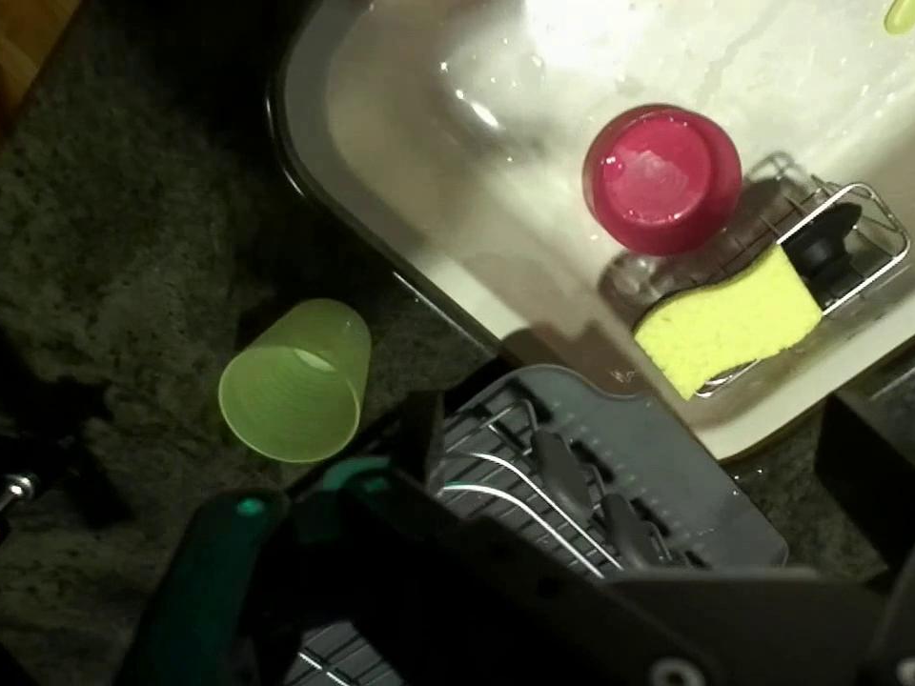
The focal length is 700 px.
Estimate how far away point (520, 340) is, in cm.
47.7
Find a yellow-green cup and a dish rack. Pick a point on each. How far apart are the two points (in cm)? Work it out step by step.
Yellow-green cup: pixel (296, 382), depth: about 38.0 cm
Dish rack: pixel (691, 480), depth: about 46.1 cm
Gap across the image: about 24.7 cm
Depth gap = 46.1 - 38.0 = 8.1 cm
Total distance = sqrt(gap across the image^2 + depth gap^2) = sqrt(24.7^2 + 8.1^2) = 26.0 cm
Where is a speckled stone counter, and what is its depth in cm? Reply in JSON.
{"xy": [138, 219], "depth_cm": 41.8}
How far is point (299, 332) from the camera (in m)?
0.383
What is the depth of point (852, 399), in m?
0.150
